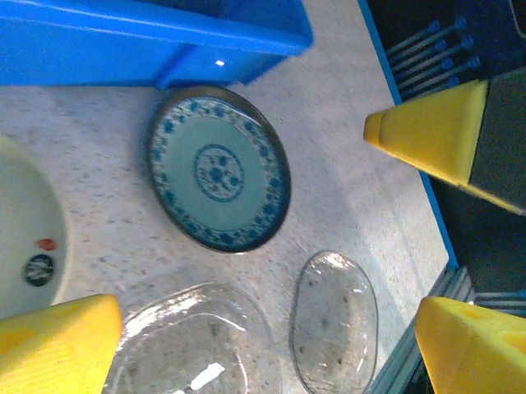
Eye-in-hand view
Question: Where does the blue-patterned plate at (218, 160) sit, left or right, with respect to the gripper?
Answer: left

Question: Where does the blue plastic bin at (123, 43) sit, left or right, with respect to the gripper?
Answer: left

Question: Compute the distance along the gripper's forward axis from the finger tips to the blue plastic bin at (123, 43). [meters]
Answer: approximately 0.135 metres

Question: In gripper-forward terms, how far away is the blue-patterned plate from the tips (meters)?
Answer: approximately 0.205 metres

